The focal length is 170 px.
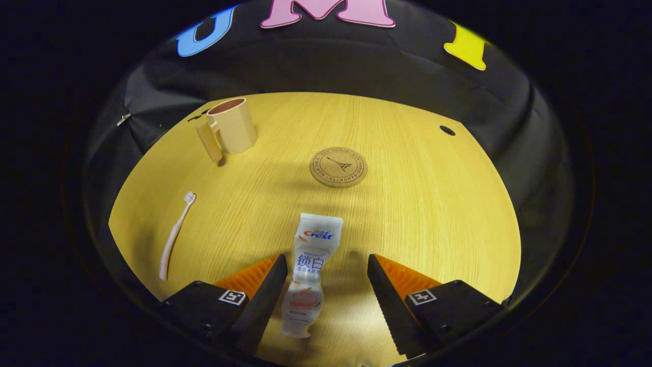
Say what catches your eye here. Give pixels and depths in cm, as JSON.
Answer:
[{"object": "toothpaste", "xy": [310, 269], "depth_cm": 13.4}]

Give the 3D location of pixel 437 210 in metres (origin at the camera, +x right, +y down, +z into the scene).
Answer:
(0.173, 0.039, 0.211)

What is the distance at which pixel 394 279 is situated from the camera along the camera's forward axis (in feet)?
0.314

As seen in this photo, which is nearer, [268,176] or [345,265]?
[345,265]

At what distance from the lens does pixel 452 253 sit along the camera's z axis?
0.163 m

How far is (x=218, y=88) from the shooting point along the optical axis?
450 millimetres

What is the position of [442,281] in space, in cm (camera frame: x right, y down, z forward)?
(15.2, 13.8, 13.9)

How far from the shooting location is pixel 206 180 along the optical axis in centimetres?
23.2

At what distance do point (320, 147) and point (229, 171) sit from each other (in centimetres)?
17.2

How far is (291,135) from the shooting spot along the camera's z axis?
1.052 feet

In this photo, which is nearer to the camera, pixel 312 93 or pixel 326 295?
pixel 326 295

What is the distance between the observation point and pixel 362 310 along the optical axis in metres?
0.126

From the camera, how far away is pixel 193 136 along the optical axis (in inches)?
13.05

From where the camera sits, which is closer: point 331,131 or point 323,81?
point 331,131

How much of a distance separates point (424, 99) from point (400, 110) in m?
0.120

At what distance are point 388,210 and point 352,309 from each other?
152mm

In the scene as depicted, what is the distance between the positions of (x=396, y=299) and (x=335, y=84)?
594 mm

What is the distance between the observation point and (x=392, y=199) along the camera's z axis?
22.4 centimetres
